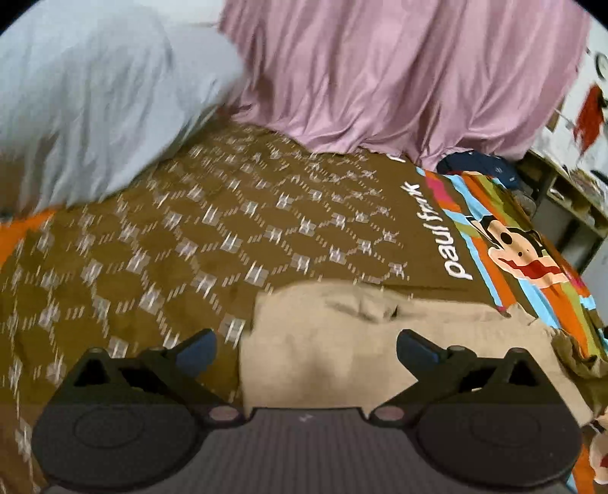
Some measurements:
### Which is nearer in depth, the spot at pixel (438, 201) or the tan garment at pixel (341, 342)? Not visible? Then just say 'absent'.
The tan garment at pixel (341, 342)

### Locate a brown patterned bedspread and estimate the distance from the camera (inches). Not visible? Then just say 'absent'.
(190, 247), 15 in

### Is it the pink curtain at pixel (399, 68) or the spot at pixel (133, 265) that's closer to the camera? Not visible? Then just say 'absent'.
The spot at pixel (133, 265)

### How much distance separates the camera from the spot at pixel (498, 214)? A rough figure will do.
32 in

### What depth does the camera see the spot at pixel (209, 171) at? A rough figure will do.
22 in

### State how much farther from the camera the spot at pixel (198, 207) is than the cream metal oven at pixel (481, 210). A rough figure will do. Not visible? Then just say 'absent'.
absent

### Where in the image do you see the grey pillow, and how far from the camera (in inches)? Not visible? Then just say 'absent'.
(95, 102), 12 in

